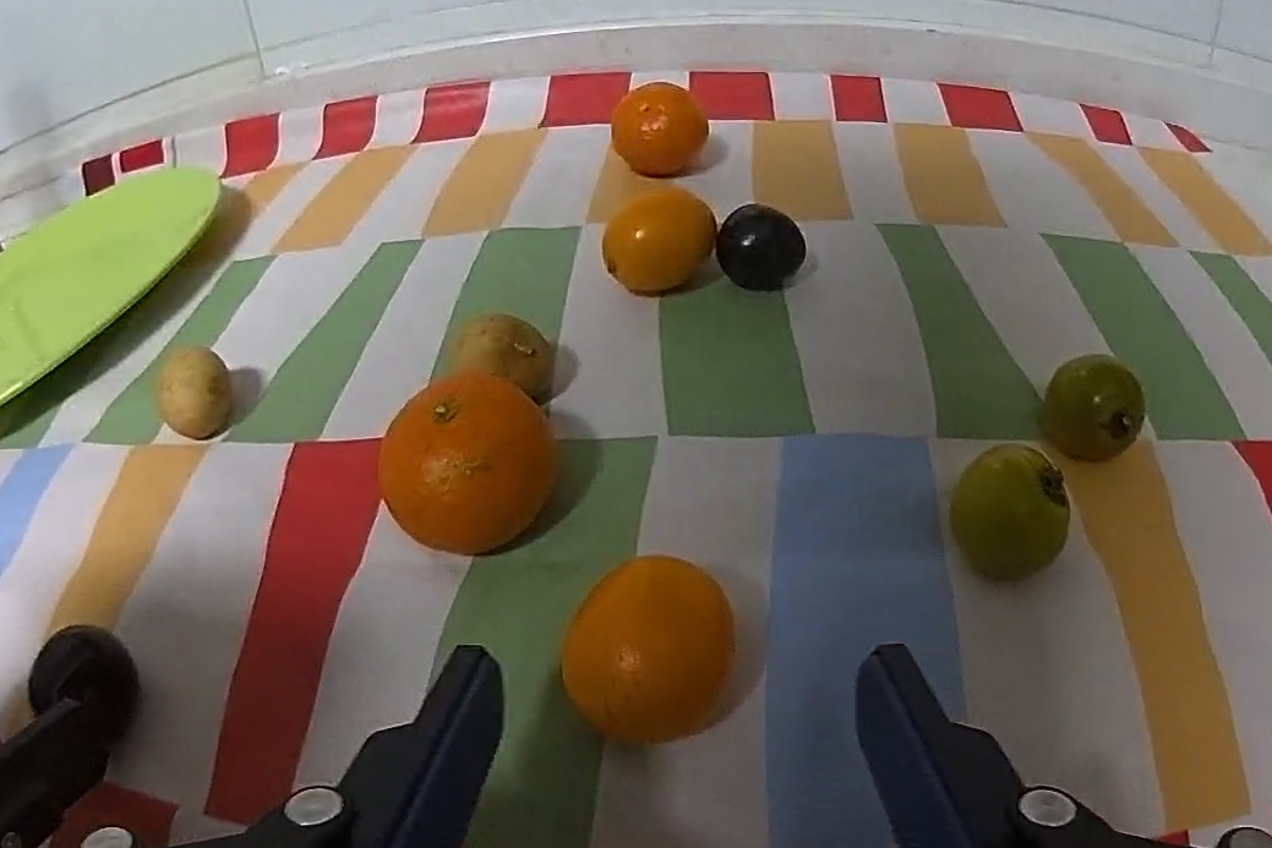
Q1. Choose which is longer in real life, the small orange seen at <658, 121> or the dark fruit seen at <760, 247>.
A1. small orange

Q2. To put the small orange seen at <658, 121> where the green plate seen at <72, 275> is, should it go right or left in the photo?
A2. left

Q3. I need the green plate seen at <72, 275> at the dark fruit seen at <760, 247>. Do I move it left or right in the picture?
A3. right

